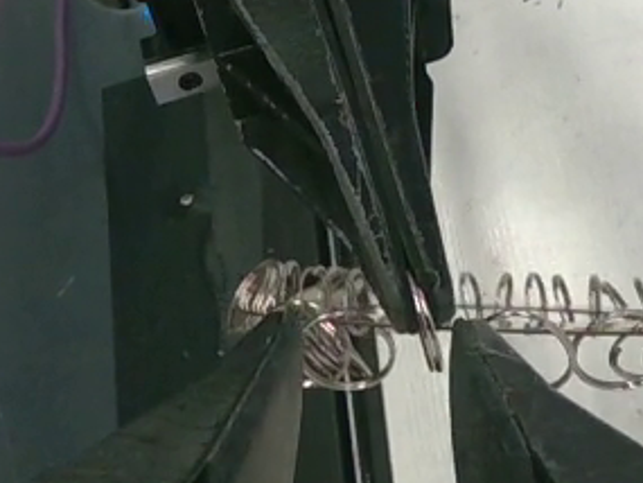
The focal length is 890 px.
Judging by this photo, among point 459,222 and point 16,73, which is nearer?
point 459,222

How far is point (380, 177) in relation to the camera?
174mm

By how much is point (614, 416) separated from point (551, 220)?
9.7 centimetres

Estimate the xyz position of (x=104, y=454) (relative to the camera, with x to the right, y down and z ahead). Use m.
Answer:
(-0.021, 0.021, 0.090)

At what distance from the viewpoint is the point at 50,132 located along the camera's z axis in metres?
0.571

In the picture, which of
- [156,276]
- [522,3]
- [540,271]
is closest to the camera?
[540,271]

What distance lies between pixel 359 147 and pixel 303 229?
30.8 centimetres

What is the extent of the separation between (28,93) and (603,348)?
0.395m

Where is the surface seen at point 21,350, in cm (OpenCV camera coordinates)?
(-17.8, 6.5, 54.7)

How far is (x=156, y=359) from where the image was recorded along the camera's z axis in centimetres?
50.3

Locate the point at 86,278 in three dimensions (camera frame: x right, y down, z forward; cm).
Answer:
(-13.7, 2.2, 53.7)

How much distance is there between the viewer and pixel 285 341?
134 millimetres

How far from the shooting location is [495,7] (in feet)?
1.507

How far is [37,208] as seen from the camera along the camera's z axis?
0.564 m

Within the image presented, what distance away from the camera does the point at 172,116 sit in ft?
1.739

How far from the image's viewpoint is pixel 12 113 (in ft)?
1.932

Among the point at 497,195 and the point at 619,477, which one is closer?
the point at 619,477

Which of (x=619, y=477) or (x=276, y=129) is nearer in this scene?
(x=619, y=477)

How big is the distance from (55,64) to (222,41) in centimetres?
40.6

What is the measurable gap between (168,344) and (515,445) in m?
0.428

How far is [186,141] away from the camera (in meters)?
0.523

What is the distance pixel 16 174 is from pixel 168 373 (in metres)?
0.177

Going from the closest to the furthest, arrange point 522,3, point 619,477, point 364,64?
point 619,477 < point 364,64 < point 522,3
